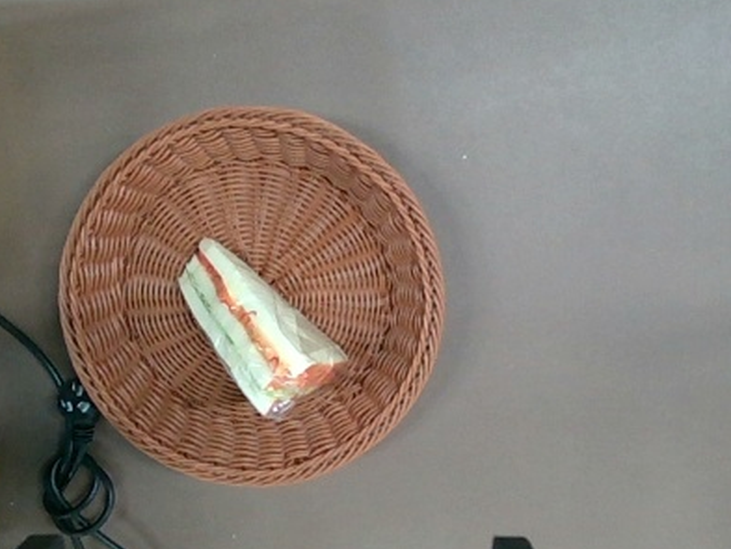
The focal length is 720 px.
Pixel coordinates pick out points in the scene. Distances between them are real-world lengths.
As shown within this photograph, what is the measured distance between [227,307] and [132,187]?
4.71 inches

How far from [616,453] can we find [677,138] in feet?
0.889

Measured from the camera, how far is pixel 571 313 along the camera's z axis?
24.19 inches

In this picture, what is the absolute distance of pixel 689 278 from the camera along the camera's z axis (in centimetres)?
61.5

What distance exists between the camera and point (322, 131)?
0.529 metres

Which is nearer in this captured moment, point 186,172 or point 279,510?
point 186,172

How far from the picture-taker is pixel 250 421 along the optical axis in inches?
23.54

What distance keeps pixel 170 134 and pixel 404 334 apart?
0.767 ft

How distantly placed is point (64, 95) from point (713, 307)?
1.844 feet

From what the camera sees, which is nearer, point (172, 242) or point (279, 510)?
point (172, 242)

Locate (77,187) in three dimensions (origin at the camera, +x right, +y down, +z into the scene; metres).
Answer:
(-0.235, -0.071, 0.582)

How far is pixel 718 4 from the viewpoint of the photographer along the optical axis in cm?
58.5

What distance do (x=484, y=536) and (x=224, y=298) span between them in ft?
1.066

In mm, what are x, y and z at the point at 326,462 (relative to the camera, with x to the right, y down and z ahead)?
(-31, 150, 566)

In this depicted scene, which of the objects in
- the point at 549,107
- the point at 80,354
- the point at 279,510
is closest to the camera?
the point at 80,354

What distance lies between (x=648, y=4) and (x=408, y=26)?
0.617 feet

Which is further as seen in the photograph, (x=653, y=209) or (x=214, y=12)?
(x=653, y=209)

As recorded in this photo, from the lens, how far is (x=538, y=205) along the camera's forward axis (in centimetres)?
60.0

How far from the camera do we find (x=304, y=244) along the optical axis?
1.896ft

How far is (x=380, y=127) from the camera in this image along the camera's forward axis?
0.586 meters

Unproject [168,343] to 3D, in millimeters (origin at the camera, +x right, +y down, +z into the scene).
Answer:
(-163, 57, 589)

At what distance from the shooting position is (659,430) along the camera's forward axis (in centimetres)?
63.3

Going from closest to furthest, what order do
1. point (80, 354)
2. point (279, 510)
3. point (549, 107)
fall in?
point (80, 354) → point (549, 107) → point (279, 510)
